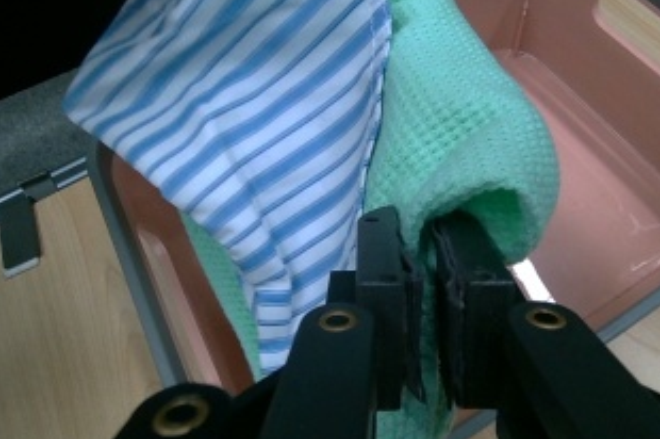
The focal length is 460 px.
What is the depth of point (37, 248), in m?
0.28
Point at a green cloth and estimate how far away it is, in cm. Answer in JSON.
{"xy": [463, 152], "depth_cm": 8.6}
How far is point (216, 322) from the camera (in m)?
0.23
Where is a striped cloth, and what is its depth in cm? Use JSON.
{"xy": [228, 84], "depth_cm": 12.1}
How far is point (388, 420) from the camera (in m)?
0.09
